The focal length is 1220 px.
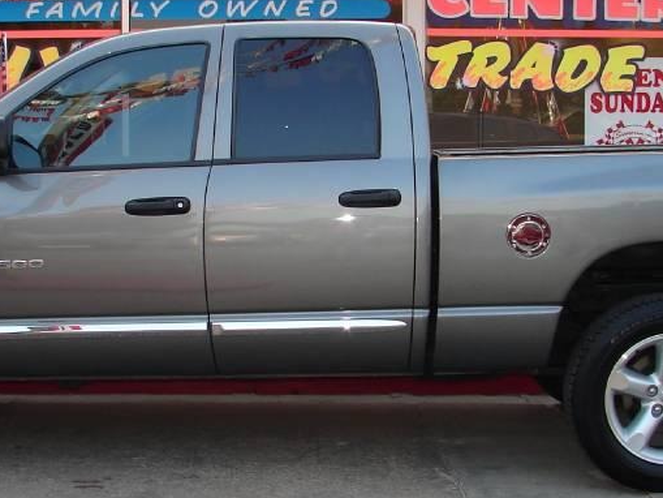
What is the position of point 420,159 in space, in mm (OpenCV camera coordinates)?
(396, -400, 5486)

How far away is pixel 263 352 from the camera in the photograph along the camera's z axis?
5.52m

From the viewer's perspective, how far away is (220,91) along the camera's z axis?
5589mm

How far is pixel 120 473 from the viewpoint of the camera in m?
5.93

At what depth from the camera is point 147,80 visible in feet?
18.4

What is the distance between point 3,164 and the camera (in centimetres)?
541

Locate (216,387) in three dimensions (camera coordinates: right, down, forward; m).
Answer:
(-0.72, 0.87, 7.60)

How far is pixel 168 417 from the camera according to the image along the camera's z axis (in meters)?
7.05

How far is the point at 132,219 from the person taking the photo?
5395 mm

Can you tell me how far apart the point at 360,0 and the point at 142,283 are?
463 centimetres

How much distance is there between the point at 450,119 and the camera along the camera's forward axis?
9407 millimetres

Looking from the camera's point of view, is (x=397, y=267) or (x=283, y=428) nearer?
(x=397, y=267)

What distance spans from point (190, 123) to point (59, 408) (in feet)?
8.31

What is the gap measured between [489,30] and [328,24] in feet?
13.2

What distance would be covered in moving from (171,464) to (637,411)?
7.47 feet

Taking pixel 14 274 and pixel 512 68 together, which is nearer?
pixel 14 274

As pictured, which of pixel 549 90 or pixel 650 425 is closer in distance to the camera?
pixel 650 425

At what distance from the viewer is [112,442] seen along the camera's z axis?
6504mm

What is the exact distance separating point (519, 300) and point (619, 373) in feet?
1.81

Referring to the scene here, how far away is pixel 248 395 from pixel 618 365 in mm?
2840

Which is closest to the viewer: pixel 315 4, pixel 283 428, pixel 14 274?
pixel 14 274

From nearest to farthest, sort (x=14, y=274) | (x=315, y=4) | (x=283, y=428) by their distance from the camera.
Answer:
(x=14, y=274) → (x=283, y=428) → (x=315, y=4)

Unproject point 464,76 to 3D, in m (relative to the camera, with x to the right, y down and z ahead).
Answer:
(1.02, -1.33, 9.47)
